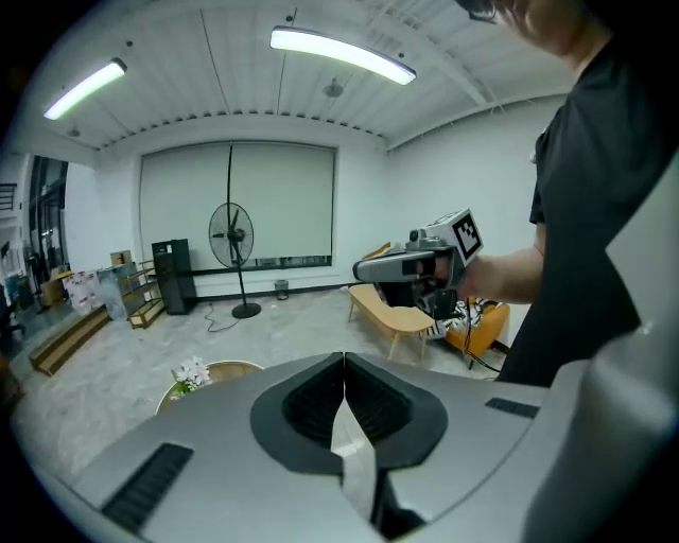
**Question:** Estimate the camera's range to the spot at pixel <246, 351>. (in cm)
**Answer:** roughly 136.7 cm

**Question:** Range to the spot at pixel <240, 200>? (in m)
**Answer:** roughly 2.230 m

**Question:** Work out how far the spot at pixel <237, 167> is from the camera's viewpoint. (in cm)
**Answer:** roughly 205.9 cm

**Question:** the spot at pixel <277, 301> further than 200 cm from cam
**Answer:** yes

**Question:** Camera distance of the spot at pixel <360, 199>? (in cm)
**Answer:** roughly 277.9 cm

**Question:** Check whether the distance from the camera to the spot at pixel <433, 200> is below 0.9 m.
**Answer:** no

